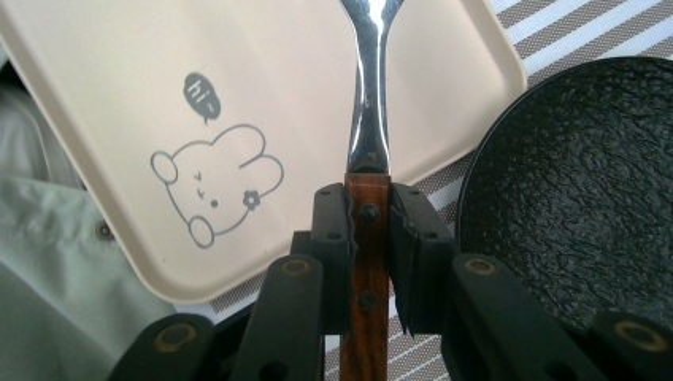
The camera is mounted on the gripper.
Say the depth of the point at [610, 96].
A) 76.9 centimeters
B) 20.8 centimeters
C) 49.7 centimeters
D) 32.1 centimeters
Answer: B)
Say the depth of the fork at [369, 119].
A) 5.9 centimeters
B) 10.2 centimeters
Answer: B)
Say the depth of the point at [613, 162].
A) 21.6 centimeters
B) 15.0 centimeters
Answer: A)
Say the depth of the point at [370, 43].
A) 16.9 centimeters
B) 9.7 centimeters
C) 29.5 centimeters
Answer: B)
Say the depth of the point at [318, 146].
A) 32.9 centimeters
B) 22.1 centimeters
Answer: B)
Say the depth of the point at [567, 215].
A) 21.6 centimeters
B) 10.1 centimeters
Answer: A)
